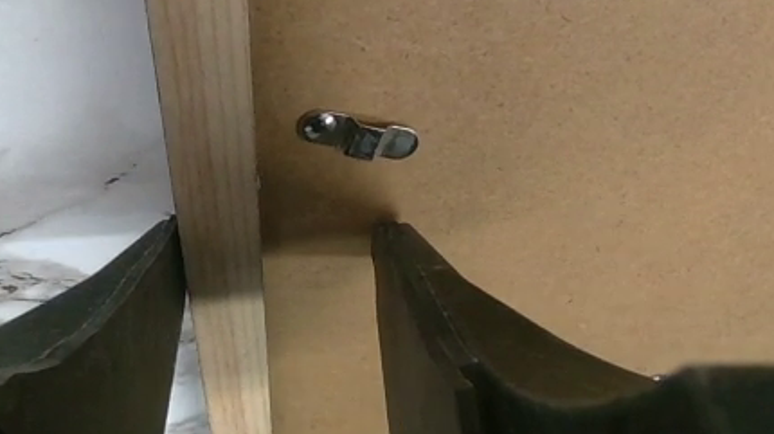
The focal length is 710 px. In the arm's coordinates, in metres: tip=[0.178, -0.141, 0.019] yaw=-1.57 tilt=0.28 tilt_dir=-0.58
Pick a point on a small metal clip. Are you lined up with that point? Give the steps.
Small metal clip: at (362, 141)
Going straight down, the gripper lands at: (286, 230)
Offset right in the picture ≈ 0.016 m
Offset up in the picture ≈ 0.022 m
Picture right, in the arm's axes = (cos(yaw), sin(yaw)) = (cos(-1.57), sin(-1.57)) = (0.001, -1.000)
Picture up, in the arm's axes = (-sin(yaw), cos(yaw)) = (1.000, 0.001)
Move = offset right · picture right + offset up · picture up = 0.016 · (0.001, -1.000) + 0.022 · (1.000, 0.001) = (0.022, -0.016) m
New position = tip + move = (0.178, -0.141) + (0.022, -0.016) = (0.200, -0.157) m
Length of the move = √(0.022² + (-0.016)²) = 0.027 m
Lined up (within 0.02 m)? 0.027 ≥ 0.02, so no
